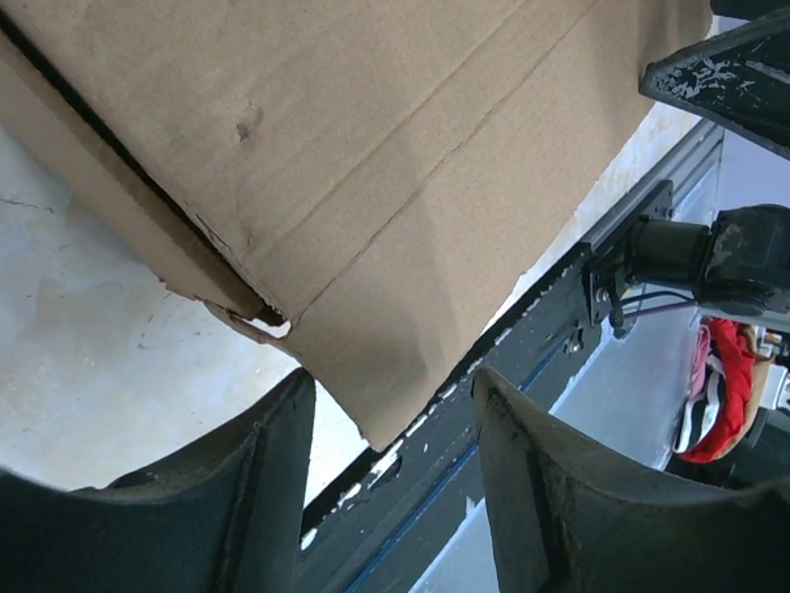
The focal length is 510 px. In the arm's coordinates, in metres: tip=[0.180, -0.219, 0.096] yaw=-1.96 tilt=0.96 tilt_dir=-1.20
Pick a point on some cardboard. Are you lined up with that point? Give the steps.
Cardboard: at (381, 160)
Going straight down, the gripper lands at: (400, 380)
Gap right in the image ≈ -0.010 m
Gap up in the image ≈ 0.061 m
Image right, in the arm's axes = (cos(yaw), sin(yaw)) = (cos(-1.96), sin(-1.96)) = (-0.379, -0.925)
Image up, in the arm's axes = (-sin(yaw), cos(yaw)) = (0.925, -0.379)
Move = gap right × image right + gap up × image up = -0.010 × (-0.379, -0.925) + 0.061 × (0.925, -0.379) = (0.060, -0.014) m
New position = tip + move = (0.180, -0.219) + (0.060, -0.014) = (0.240, -0.233) m
Length of the move = √(0.060² + (-0.014)²) = 0.062 m
Lined up (within 0.02 m)? 0.062 ≥ 0.02, so no
